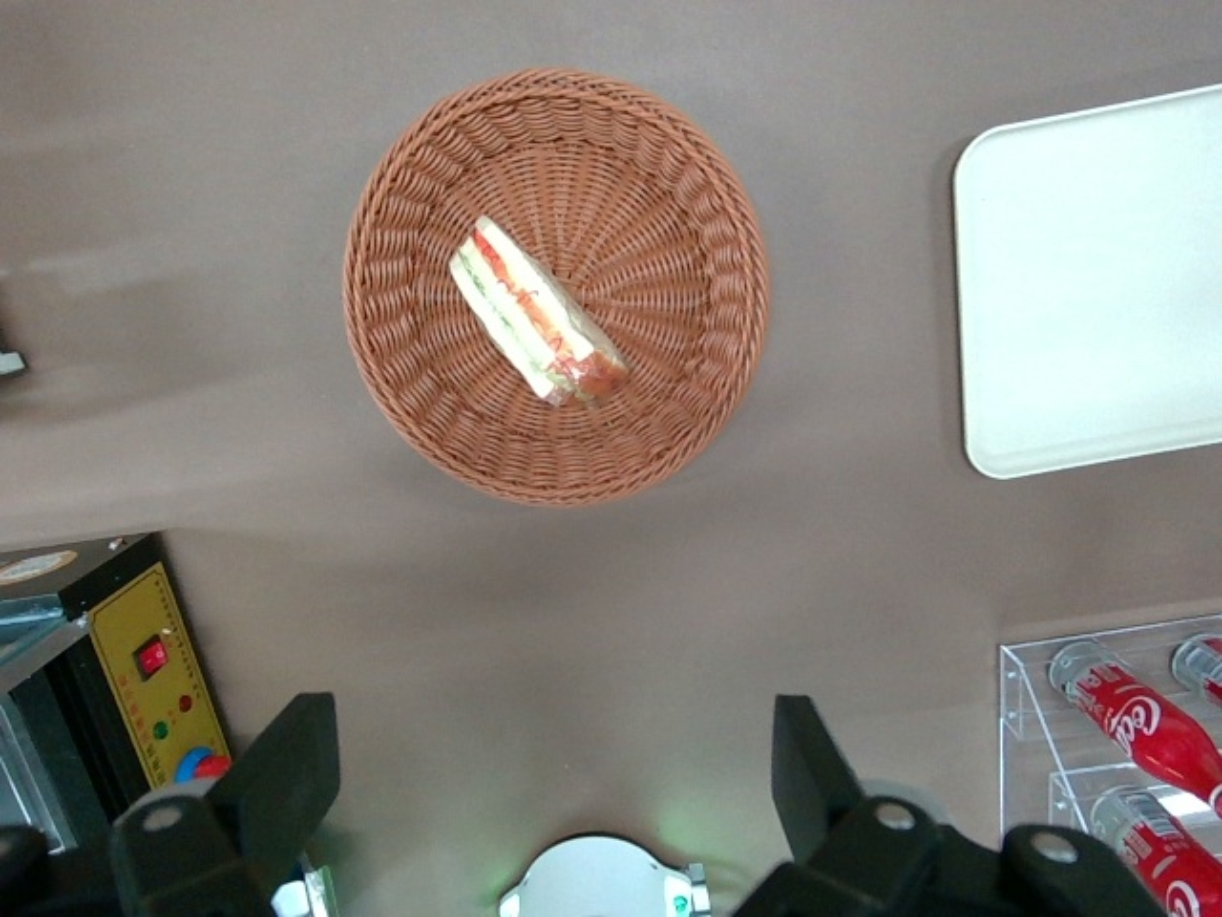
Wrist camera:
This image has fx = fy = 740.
The reddish wicker basket located at (411, 363) is approximately 289 mm in width.
Out of the sandwich located at (533, 318) and the reddish wicker basket located at (411, 363), the one further from the camera is the reddish wicker basket.
